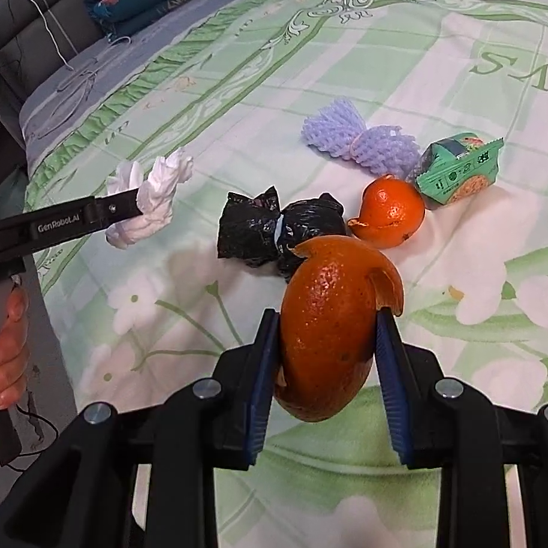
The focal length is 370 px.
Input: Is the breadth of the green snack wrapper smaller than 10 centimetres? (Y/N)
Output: Y
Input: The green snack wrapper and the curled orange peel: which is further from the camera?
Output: The green snack wrapper
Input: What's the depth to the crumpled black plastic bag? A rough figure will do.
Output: 28 centimetres
